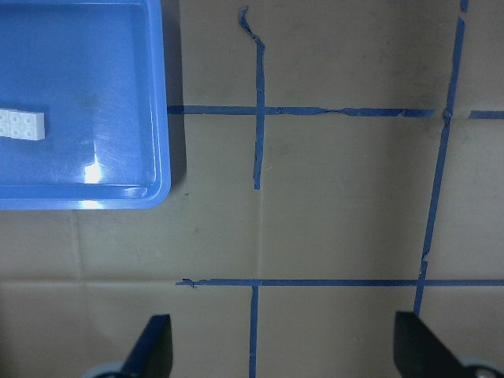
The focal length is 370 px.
the blue tray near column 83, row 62 forward distance from tips along the gripper's pointing direction: 29.8 centimeters
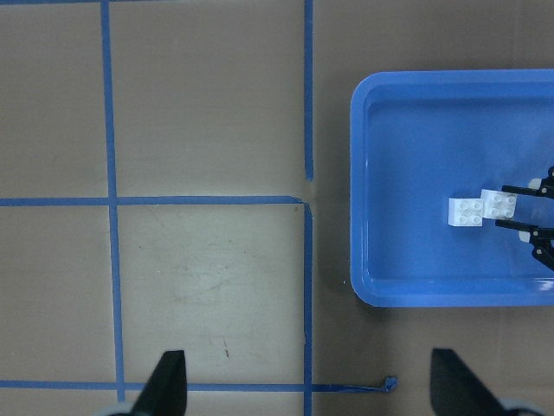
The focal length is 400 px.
the blue tray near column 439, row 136 forward distance from tips along the gripper's pointing direction: 33.2 centimeters
